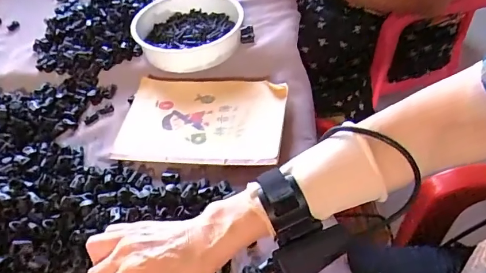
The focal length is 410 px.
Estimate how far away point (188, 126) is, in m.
0.53
